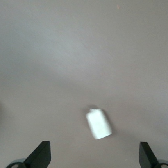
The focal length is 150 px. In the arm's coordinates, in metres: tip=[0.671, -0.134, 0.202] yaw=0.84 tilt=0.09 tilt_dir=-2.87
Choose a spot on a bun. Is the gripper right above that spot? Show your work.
Bun: pixel (99, 124)
Spot straight below the gripper: (106, 115)
Offset right in the image ≈ -0.017 m
Offset up in the image ≈ -0.019 m
Image right, in the arm's axes = (cos(yaw), sin(yaw)) = (cos(0.84), sin(0.84)) = (0.667, 0.745)
Image up, in the arm's axes = (-sin(yaw), cos(yaw)) = (-0.745, 0.667)
Move = offset right × image right + offset up × image up = -0.017 × (0.667, 0.745) + (-0.019) × (-0.745, 0.667) = (0.003, -0.025) m
New position = tip + move = (0.671, -0.134) + (0.003, -0.025) = (0.674, -0.159) m
Distance to move = √(0.003² + (-0.025)²) = 0.025 m
Lined up (within 0.02 m)? 0.025 ≥ 0.02, so no
